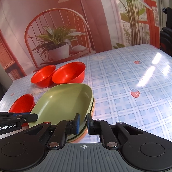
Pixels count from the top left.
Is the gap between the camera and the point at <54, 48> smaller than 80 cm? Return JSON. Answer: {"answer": true}
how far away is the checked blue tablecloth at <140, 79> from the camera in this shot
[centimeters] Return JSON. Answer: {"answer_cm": 28.4}
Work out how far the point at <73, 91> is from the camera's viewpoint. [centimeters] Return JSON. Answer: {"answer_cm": 23.4}
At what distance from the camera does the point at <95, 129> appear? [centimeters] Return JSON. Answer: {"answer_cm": 9.0}
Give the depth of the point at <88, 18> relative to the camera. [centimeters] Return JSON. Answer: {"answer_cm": 49.3}
